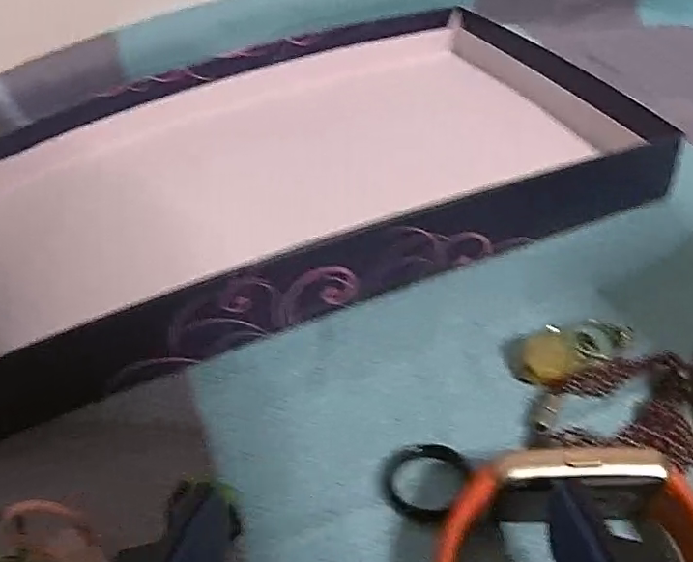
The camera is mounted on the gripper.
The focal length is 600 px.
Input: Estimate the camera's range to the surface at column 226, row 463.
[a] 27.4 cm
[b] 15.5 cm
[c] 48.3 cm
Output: [b] 15.5 cm
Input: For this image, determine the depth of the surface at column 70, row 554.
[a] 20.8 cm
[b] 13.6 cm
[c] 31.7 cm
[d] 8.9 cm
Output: [b] 13.6 cm
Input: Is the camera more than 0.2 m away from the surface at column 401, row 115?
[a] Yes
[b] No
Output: [a] Yes
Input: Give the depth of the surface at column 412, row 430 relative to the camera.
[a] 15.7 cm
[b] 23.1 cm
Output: [a] 15.7 cm
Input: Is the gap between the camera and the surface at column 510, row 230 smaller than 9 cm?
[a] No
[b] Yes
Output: [a] No
